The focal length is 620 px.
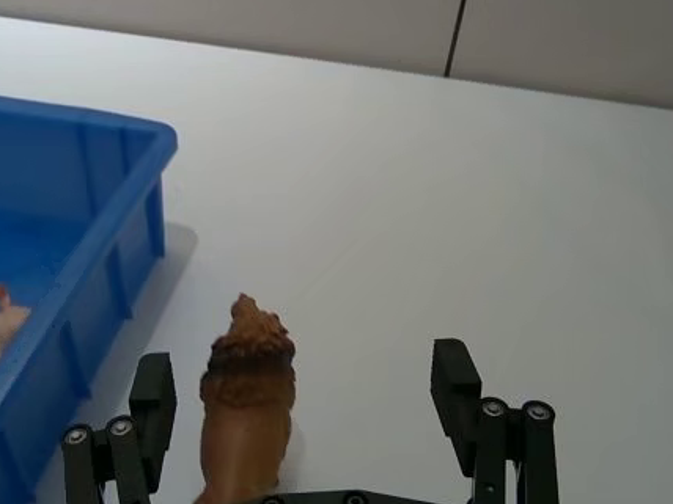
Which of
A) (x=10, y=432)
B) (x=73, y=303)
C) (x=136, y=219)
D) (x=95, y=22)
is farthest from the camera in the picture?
(x=95, y=22)

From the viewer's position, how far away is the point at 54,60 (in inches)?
19.29

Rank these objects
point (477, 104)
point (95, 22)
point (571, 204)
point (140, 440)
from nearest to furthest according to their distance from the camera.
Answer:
point (140, 440), point (571, 204), point (477, 104), point (95, 22)

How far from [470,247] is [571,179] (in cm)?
11.6

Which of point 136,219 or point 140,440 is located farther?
point 136,219

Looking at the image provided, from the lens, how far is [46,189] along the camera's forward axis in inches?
12.99

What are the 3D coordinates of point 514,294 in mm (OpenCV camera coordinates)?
(97, 23, 351)

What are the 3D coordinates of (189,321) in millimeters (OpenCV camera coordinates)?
(-73, 34, 307)

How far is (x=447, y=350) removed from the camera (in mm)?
174

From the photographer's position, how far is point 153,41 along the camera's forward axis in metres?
0.531

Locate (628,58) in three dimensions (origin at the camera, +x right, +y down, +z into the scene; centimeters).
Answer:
(24.0, -16.0, 51.9)

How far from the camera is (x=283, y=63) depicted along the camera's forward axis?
526 mm

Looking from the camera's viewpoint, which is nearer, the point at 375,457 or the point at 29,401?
the point at 29,401

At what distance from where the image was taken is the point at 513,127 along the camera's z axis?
19.16 inches

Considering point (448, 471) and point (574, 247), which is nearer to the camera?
point (448, 471)

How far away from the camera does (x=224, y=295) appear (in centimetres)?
32.2

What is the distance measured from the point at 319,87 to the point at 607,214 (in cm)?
23.6

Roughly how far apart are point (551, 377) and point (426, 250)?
0.099m

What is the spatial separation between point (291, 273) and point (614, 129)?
0.310 meters

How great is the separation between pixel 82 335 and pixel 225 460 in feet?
0.291

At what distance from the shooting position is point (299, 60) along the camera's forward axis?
1.751 ft

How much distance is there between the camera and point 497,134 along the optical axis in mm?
476

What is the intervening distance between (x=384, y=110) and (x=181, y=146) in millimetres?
164
